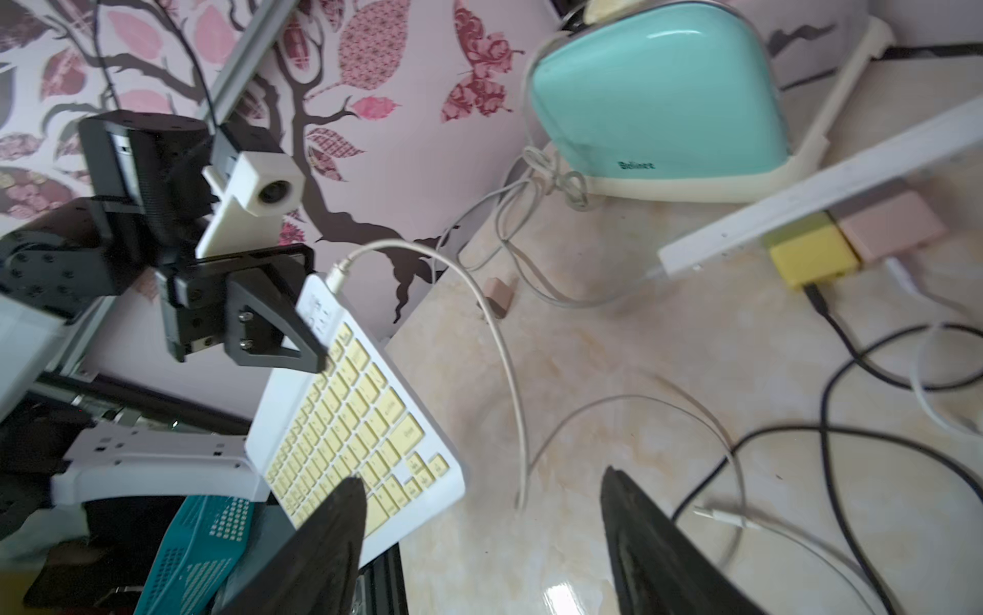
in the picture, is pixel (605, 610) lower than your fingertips Yep.
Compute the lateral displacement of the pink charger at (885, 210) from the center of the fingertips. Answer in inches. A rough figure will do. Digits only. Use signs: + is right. 11
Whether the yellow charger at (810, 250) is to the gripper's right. Yep.
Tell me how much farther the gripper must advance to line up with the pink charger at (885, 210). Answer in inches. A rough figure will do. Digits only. 7
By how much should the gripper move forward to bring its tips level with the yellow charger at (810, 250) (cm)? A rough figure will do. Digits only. 19
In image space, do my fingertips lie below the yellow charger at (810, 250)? Yep.
